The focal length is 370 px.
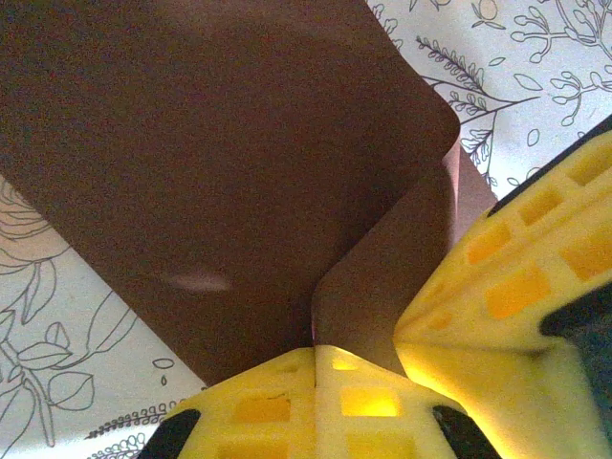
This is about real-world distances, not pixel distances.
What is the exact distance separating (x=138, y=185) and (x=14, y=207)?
25 mm

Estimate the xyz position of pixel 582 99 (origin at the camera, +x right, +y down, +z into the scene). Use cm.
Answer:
(9.2, -4.4, 12.3)

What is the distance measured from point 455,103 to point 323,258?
0.061 metres

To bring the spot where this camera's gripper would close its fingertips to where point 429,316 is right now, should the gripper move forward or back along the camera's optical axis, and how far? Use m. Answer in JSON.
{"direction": "back", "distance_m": 0.020}

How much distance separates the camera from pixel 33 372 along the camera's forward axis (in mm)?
78

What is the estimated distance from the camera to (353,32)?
99mm

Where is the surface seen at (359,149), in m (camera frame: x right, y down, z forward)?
(0.013, -0.021, 0.100)

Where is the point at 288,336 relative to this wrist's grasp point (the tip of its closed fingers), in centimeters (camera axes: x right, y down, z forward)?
(-0.7, -0.8, 0.0)

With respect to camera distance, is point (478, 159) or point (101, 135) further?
point (478, 159)

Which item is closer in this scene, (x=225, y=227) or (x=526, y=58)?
(x=225, y=227)

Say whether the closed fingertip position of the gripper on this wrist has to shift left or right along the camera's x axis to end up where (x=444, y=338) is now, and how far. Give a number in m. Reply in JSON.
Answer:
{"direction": "right", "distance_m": 0.021}

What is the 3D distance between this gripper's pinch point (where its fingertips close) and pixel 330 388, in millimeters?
24

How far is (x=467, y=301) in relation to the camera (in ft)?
0.214

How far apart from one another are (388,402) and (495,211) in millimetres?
48

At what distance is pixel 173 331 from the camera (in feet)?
0.283

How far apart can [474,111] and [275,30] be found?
0.062 meters

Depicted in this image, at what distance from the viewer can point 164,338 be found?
8.6cm

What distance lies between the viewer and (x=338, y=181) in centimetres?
9.8

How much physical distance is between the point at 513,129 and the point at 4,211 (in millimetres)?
135

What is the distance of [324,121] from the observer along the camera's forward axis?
0.097 metres

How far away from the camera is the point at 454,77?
0.357 ft

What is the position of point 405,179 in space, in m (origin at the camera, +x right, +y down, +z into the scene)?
(0.027, -0.014, 0.103)

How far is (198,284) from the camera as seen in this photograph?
0.288ft

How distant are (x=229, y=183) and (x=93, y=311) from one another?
0.136 ft
